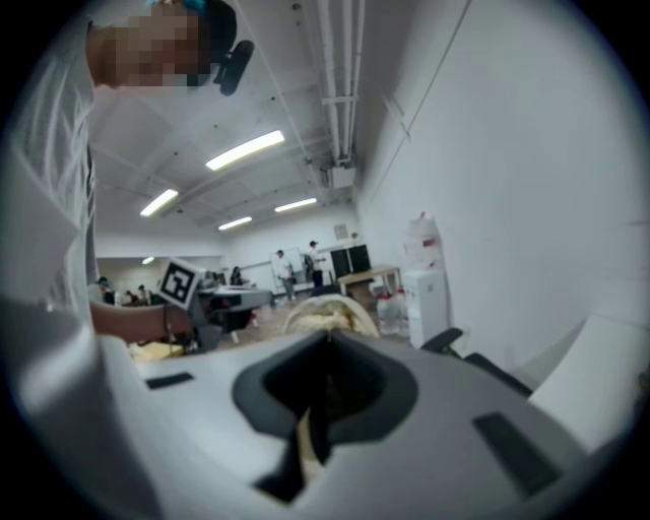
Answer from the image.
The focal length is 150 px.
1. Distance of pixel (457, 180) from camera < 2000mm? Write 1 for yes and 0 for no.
1
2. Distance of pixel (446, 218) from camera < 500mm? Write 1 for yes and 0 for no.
0
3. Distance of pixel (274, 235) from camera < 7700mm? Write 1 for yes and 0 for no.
1
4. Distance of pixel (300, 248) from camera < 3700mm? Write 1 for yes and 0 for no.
0
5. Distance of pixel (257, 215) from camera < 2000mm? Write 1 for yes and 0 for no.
0
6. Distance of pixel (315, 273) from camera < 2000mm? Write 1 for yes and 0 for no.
0
